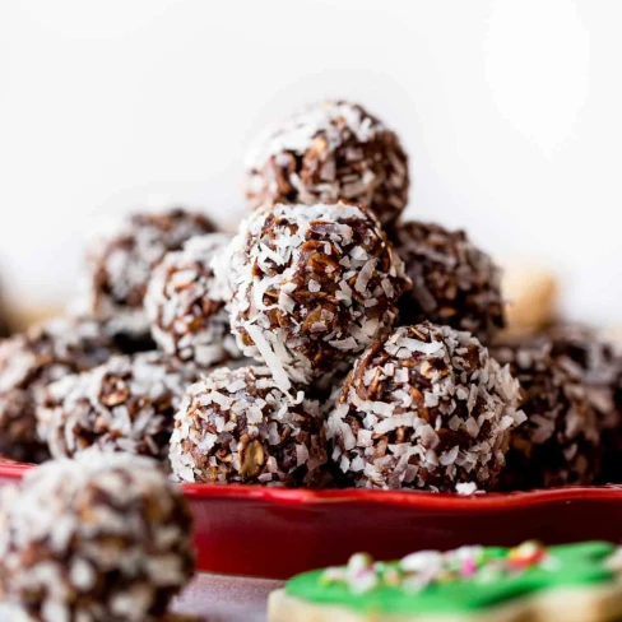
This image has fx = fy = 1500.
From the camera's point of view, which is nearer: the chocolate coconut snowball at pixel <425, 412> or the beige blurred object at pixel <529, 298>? the chocolate coconut snowball
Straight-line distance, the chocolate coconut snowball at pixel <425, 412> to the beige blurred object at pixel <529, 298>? ~197 millimetres
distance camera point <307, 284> ~262 millimetres
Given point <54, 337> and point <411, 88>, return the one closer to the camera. point <54, 337>
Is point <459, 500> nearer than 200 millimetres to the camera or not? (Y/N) N
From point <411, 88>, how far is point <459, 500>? ~277 millimetres
